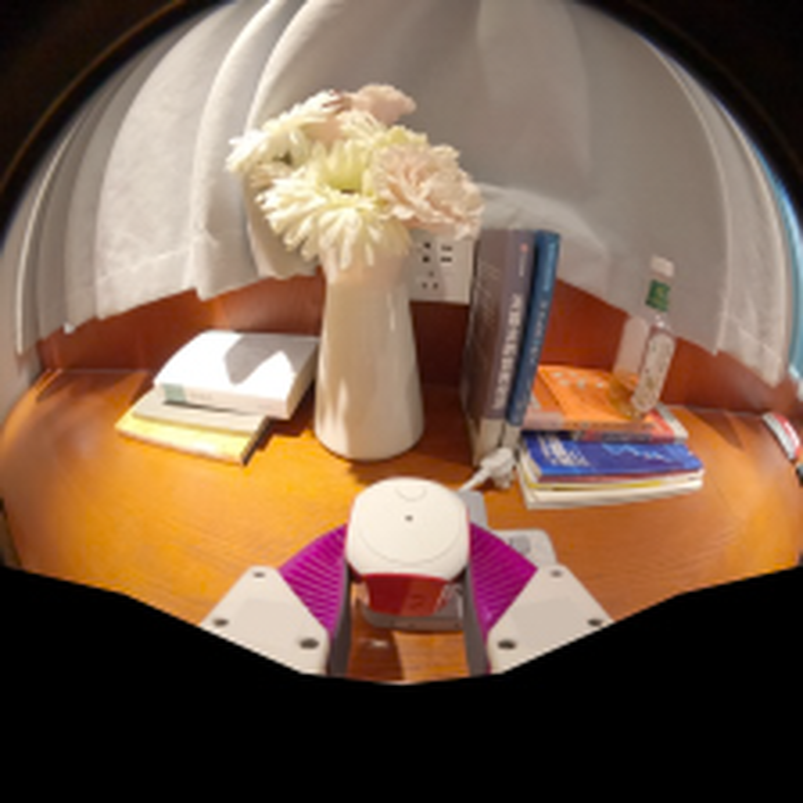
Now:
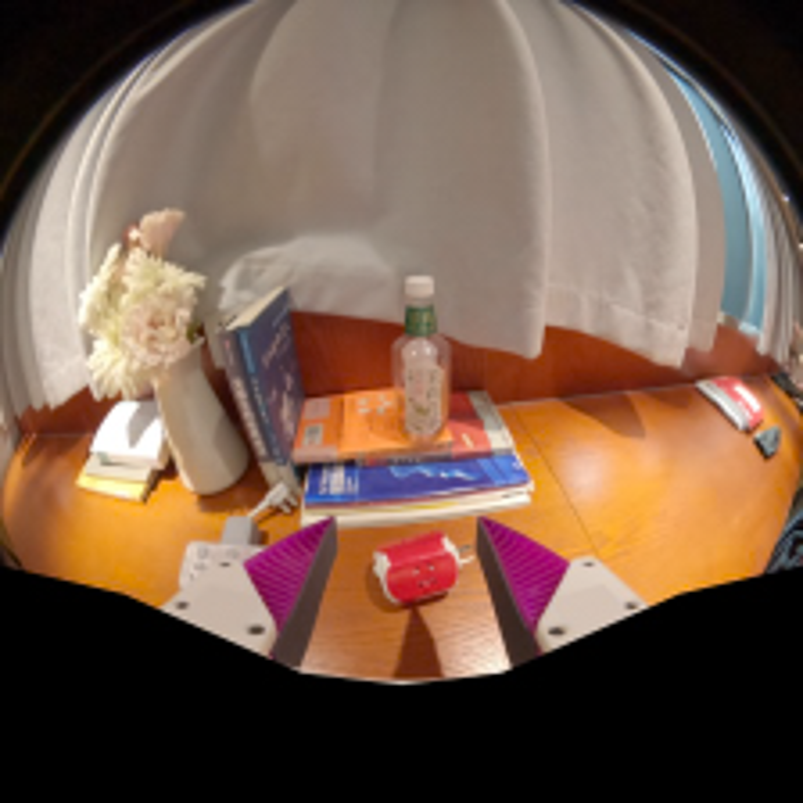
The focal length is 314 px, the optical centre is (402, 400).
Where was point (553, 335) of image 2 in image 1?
[694, 346]
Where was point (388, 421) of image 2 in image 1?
[594, 396]
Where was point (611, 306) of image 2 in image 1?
[738, 328]
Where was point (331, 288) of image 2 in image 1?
hidden
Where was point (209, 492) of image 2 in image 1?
[372, 458]
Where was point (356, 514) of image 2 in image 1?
[589, 490]
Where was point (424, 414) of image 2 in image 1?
[650, 388]
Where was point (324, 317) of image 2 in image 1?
hidden
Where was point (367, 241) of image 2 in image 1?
[581, 215]
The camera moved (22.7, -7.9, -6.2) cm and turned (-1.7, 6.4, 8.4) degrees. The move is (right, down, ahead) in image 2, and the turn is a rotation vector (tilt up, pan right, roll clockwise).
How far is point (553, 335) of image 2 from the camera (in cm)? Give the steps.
In image 1: (694, 346)
Lens distortion: too large to triangulate
Depth by eye ≈ 50.3 cm
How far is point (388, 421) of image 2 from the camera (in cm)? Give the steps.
In image 1: (594, 396)
Lens distortion: too large to triangulate
Depth by eye ≈ 44.5 cm
